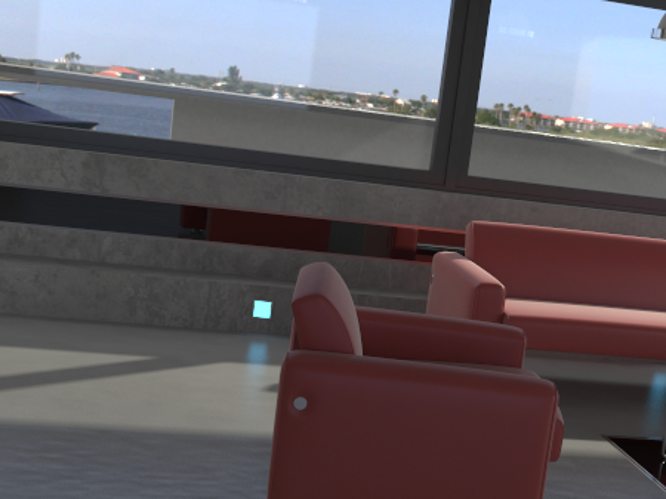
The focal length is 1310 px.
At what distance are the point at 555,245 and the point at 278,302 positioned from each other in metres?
1.75

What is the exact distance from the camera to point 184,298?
8.13m

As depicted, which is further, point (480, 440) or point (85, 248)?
point (85, 248)

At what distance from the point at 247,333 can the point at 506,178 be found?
2.06 meters

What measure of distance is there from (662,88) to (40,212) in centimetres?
415

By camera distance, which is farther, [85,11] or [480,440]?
[85,11]

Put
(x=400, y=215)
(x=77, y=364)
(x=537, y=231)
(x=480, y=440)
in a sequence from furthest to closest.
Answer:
(x=400, y=215), (x=537, y=231), (x=77, y=364), (x=480, y=440)

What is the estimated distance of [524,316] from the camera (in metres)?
7.06

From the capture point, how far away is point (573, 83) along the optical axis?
877 centimetres

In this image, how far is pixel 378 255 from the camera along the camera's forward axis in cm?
860

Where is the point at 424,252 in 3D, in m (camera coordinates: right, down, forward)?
(0.60, 0.02, 8.64)

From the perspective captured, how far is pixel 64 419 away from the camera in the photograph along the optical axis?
602 centimetres

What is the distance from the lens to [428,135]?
867 centimetres

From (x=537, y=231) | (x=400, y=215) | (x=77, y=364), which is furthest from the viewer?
(x=400, y=215)

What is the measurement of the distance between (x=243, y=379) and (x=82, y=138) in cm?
211

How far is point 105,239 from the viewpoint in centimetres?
832

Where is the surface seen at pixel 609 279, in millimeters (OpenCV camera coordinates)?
(1692, 178, 7945)

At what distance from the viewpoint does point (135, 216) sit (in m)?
8.32

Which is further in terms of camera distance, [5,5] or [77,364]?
[5,5]

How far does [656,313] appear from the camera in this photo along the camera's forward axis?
7.68 m

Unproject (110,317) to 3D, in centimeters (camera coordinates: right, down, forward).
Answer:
(-132, 41, 808)

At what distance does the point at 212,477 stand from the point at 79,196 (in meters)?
3.25

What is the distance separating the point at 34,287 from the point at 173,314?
0.81 metres
